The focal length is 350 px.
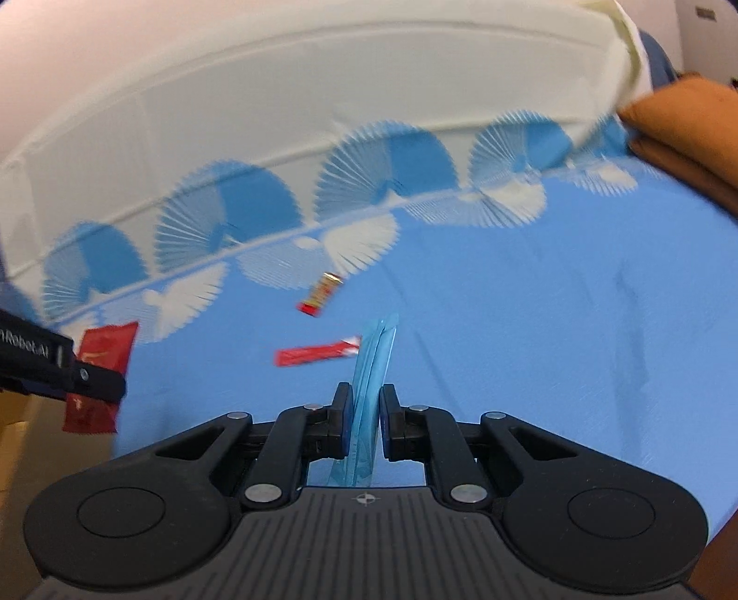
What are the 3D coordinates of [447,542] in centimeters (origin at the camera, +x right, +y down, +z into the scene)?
(1.2, 3.7, 4.3)

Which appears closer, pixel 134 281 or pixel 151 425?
pixel 151 425

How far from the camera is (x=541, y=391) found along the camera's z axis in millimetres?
277

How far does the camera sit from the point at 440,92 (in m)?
0.542

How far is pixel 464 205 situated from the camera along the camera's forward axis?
57.1 cm

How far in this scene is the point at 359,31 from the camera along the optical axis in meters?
0.471

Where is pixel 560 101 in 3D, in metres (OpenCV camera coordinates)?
(0.413, -0.434, 0.583)

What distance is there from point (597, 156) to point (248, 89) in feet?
2.481

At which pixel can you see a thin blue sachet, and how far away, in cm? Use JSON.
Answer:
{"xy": [373, 366], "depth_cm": 13.3}

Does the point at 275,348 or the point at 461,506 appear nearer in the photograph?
the point at 461,506

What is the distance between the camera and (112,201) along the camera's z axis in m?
0.470

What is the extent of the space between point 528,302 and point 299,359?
0.860ft

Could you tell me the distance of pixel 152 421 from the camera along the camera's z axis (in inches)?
12.92

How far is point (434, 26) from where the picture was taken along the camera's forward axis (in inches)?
19.32

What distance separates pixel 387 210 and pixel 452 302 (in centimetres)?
27.0

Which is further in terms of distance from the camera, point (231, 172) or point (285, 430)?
point (231, 172)

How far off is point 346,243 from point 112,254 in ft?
1.408

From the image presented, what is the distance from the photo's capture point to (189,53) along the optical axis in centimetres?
41.7
